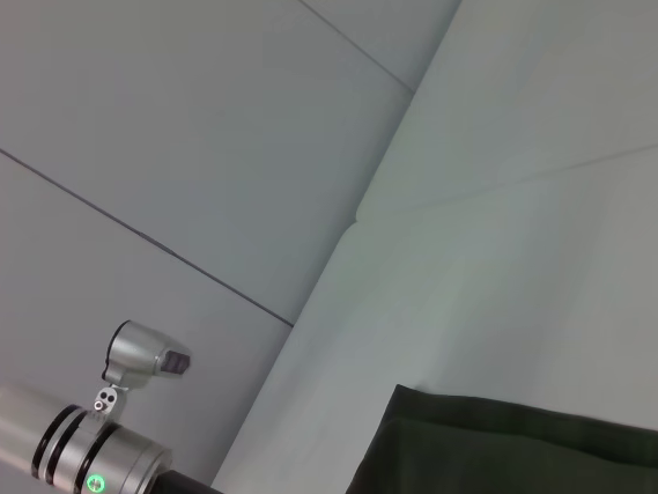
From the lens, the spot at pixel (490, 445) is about 47.4 cm away.
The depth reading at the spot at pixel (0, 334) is 80.3 cm.
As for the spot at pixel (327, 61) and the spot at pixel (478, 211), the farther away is the spot at pixel (327, 61).
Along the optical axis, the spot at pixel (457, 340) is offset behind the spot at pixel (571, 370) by 12.9 cm.
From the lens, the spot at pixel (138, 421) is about 85.4 cm away.
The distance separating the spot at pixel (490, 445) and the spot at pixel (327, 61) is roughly 65.2 cm.
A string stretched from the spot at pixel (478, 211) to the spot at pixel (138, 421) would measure 48.3 cm.
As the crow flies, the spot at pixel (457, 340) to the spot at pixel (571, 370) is 13.8 cm.
